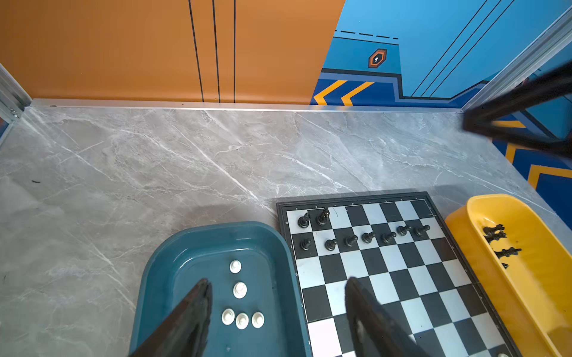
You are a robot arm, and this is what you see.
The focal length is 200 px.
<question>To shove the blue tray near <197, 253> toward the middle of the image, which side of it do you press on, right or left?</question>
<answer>left</answer>
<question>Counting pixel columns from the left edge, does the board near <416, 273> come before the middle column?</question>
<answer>no</answer>
